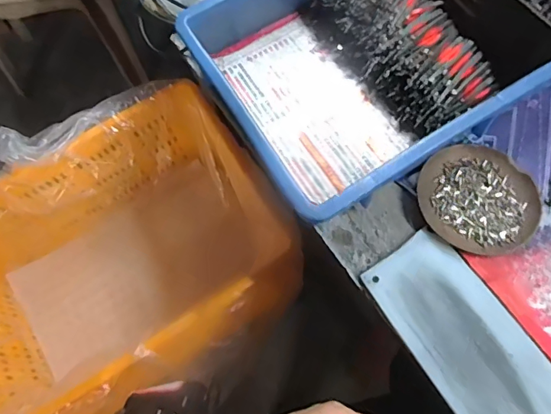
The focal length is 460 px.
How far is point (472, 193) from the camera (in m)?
0.458
